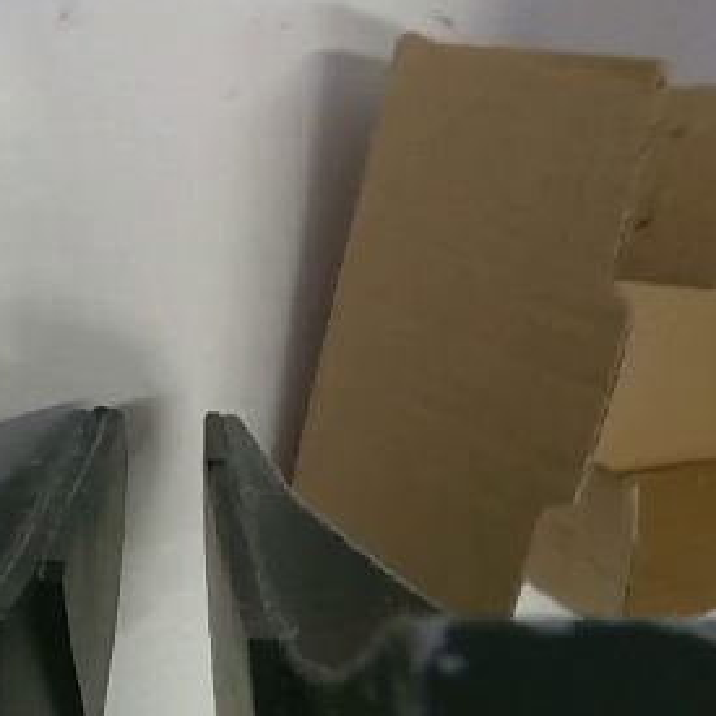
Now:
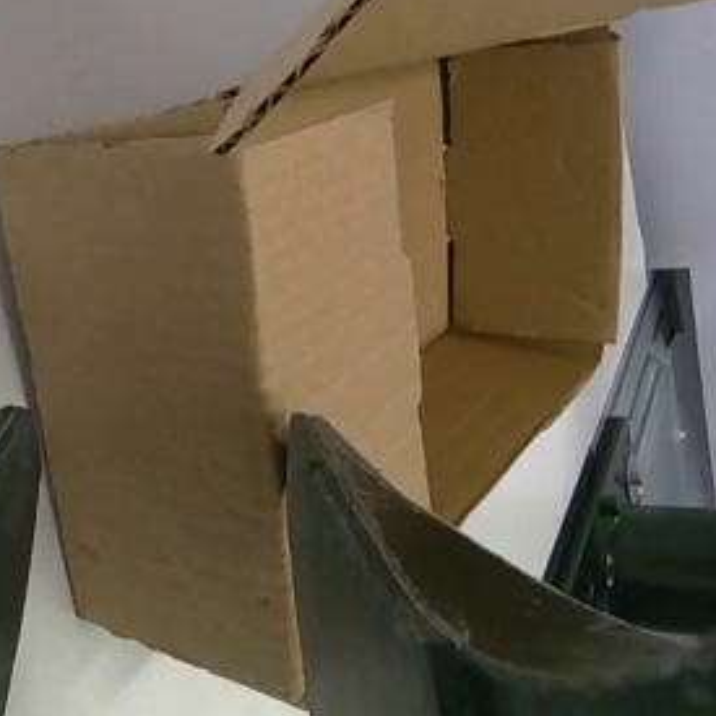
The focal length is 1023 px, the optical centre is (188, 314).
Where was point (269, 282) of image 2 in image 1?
moved
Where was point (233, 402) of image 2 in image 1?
moved
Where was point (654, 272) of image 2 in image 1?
out of view
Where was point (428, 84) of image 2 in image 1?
out of view
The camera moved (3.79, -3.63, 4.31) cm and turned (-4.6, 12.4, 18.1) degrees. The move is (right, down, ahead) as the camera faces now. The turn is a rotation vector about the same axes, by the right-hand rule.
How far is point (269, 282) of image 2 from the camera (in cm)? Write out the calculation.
In image 1: it moved, so can't triangulate
Estimated depth ≈ 14.6 cm
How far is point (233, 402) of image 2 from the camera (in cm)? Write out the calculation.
In image 1: it moved, so can't triangulate
Estimated depth ≈ 15.2 cm
